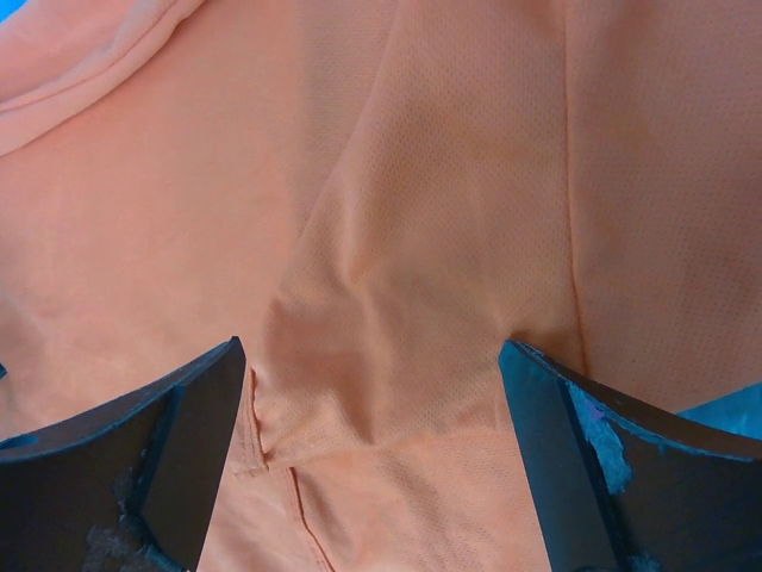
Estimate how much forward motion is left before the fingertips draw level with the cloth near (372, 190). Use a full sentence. Looking down the gripper's axis, the fingertips are behind the cloth near (372, 190) by 0.038 metres.
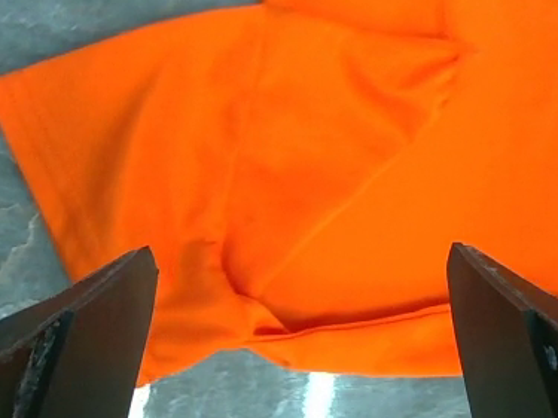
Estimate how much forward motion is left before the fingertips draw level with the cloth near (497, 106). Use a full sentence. Looking down the gripper's axis, the fingertips are behind the cloth near (497, 106) by 0.220 metres.
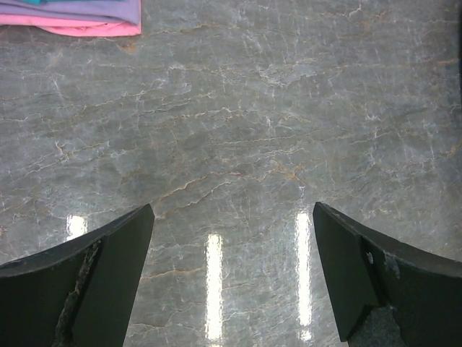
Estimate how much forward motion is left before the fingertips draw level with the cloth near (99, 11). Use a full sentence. Looking down the gripper's axis, the fingertips are behind the cloth near (99, 11) by 0.230 metres.
